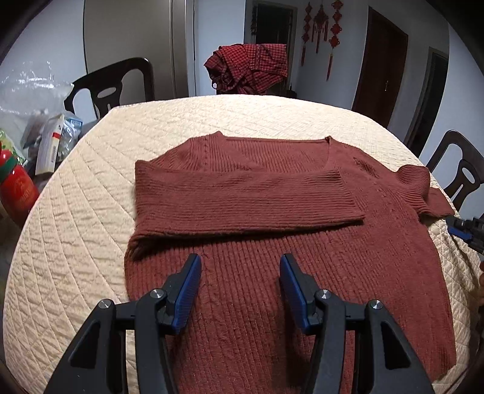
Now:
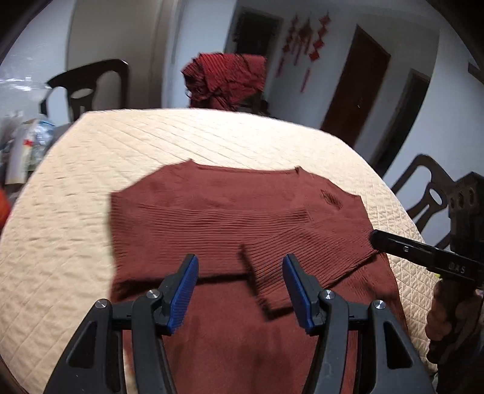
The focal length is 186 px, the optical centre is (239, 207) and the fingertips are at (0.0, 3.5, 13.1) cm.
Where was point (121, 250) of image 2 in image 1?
[144, 209]
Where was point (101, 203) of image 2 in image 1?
[128, 176]
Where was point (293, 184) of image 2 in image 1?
[324, 151]
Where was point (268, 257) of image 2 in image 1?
[298, 215]
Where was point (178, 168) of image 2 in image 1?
[206, 139]
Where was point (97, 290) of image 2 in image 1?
[117, 251]
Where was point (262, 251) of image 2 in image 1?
[292, 208]
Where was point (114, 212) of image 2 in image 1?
[139, 177]
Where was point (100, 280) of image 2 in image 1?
[122, 242]
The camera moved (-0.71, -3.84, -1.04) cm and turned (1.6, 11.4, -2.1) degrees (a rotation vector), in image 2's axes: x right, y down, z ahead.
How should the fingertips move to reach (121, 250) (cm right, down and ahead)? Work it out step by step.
In image 1: (144, 209)
Lens distortion: too large to triangulate
Estimated depth ≈ 14.6 cm
Right of the camera ≈ -11.0 cm
Down from the camera ≈ 4.0 cm
From the fingertips = (right, down, depth) − fingertips = (-11.0, 4.0, 14.6) − (0.0, 3.5, 13.1) = (-11.0, 0.5, 1.5) cm
If I closed now, would that point be between the fingertips? no
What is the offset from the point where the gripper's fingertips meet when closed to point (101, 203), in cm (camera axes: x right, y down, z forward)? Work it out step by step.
In image 1: (128, 176)
Lens distortion: too large to triangulate
Estimated depth ≈ 19.7 cm
Right of the camera ≈ -18.2 cm
Down from the camera ≈ -0.6 cm
From the fingertips = (right, down, depth) − fingertips = (-18.2, -0.6, 19.7) − (0.0, 3.5, 13.1) = (-18.2, -4.1, 6.6) cm
If I closed now, would that point be between the fingertips? no
